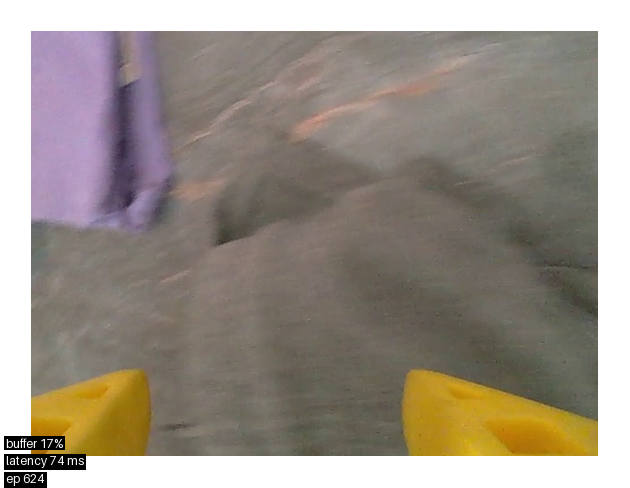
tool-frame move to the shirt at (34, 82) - 16.1 centimetres to the left, 2.9 centimetres up, 23.6 centimetres forward
